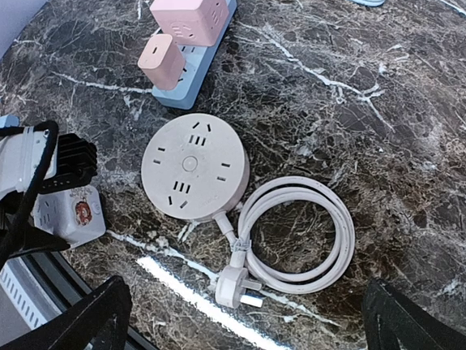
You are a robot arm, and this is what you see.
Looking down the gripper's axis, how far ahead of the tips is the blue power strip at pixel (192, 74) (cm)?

The blue power strip at pixel (192, 74) is 22.8 centimetres ahead.

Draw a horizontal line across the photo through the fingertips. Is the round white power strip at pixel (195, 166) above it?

Yes.

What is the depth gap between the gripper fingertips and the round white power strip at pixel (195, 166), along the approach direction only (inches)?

I'd say 6.1 inches.

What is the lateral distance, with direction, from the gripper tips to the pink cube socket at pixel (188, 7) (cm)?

That's 5.7 centimetres to the left.

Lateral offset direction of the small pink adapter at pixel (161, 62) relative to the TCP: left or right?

Left, no doubt.

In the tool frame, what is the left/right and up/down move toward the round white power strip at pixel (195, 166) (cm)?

In gripper coordinates, pointing the fingers straight at the round white power strip at pixel (195, 166) calls for a shift of 4.7 centimetres to the left and 2.7 centimetres down.

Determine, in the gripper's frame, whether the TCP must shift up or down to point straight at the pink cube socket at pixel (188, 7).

To aim directly at the pink cube socket at pixel (188, 7), the end effector must shift, in its own frame, up.

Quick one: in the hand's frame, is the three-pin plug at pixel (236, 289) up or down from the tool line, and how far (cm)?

The TCP, moving up or down in gripper coordinates to center on the three-pin plug at pixel (236, 289), needs to go 9.6 centimetres down.

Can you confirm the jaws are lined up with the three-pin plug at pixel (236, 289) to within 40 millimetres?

No.

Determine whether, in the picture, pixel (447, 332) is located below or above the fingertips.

Pixel (447, 332) appears below the fingertips in the picture.

